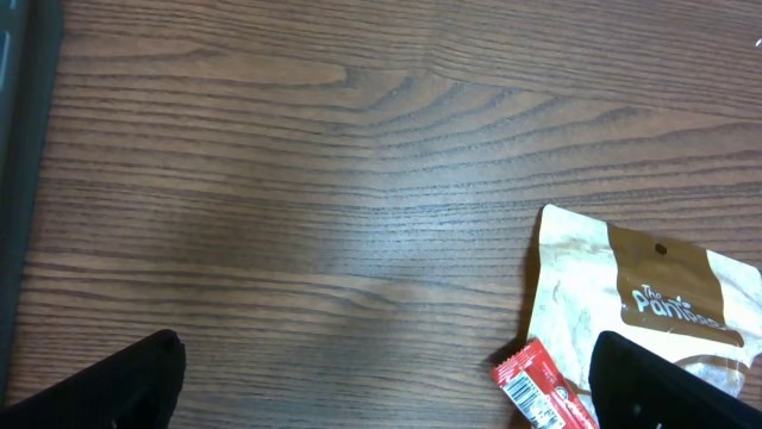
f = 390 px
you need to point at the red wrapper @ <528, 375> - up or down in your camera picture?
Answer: down
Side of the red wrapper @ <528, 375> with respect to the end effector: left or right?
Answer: right
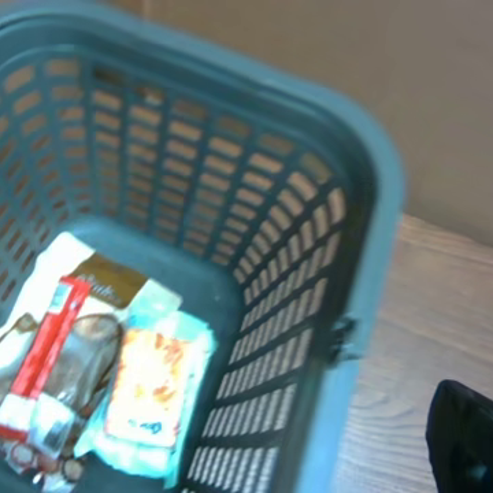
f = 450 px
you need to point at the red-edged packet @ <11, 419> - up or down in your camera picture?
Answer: down
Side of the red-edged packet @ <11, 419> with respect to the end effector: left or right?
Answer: left
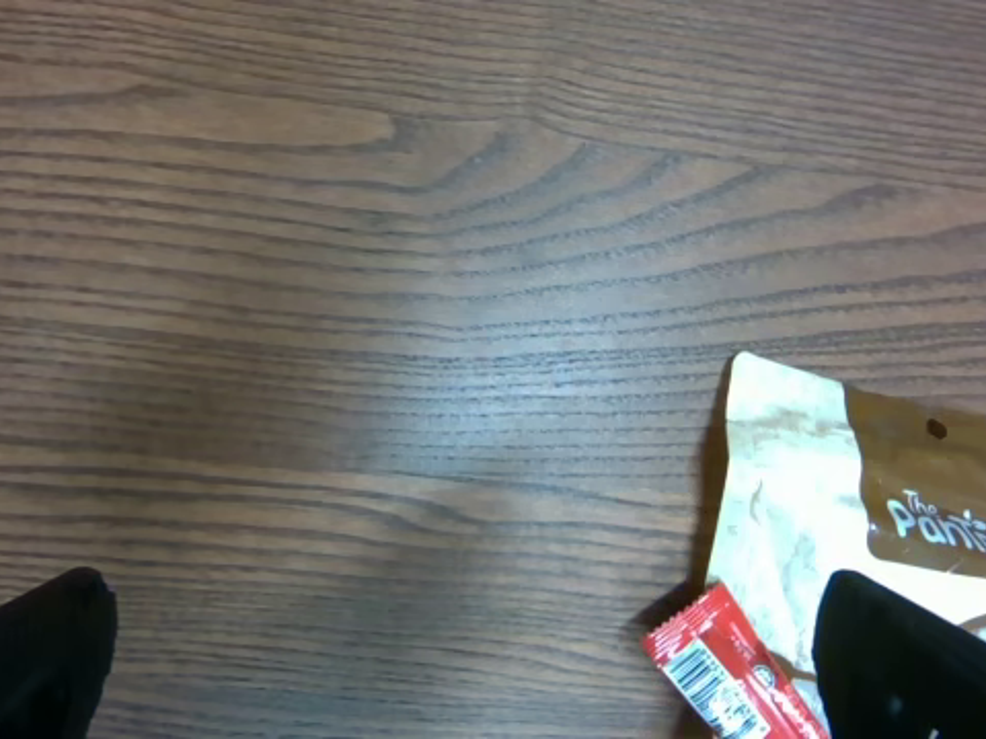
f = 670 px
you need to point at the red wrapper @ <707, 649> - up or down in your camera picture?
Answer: down
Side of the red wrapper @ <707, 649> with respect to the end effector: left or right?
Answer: right
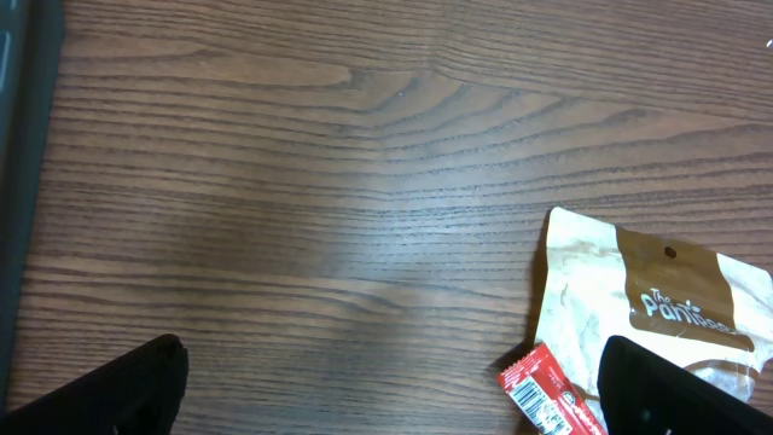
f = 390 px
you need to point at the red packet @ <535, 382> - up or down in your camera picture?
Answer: down
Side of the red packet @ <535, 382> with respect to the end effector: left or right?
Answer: right
